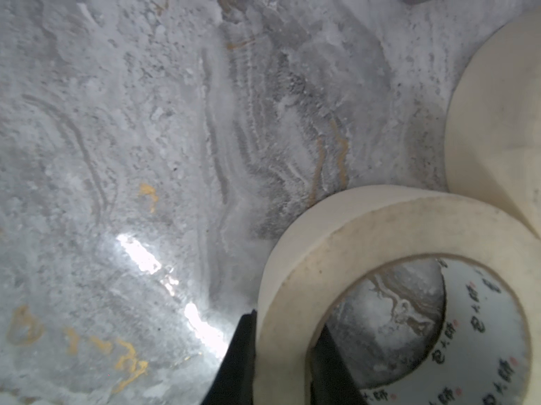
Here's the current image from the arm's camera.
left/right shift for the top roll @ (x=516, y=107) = right 80 mm
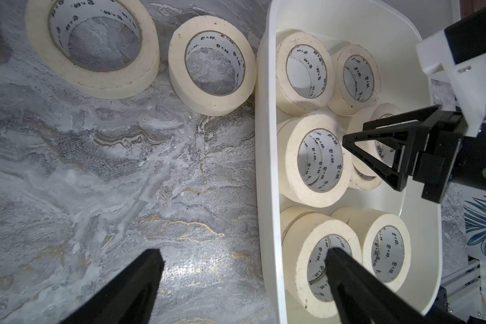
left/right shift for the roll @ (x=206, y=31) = left 48 mm
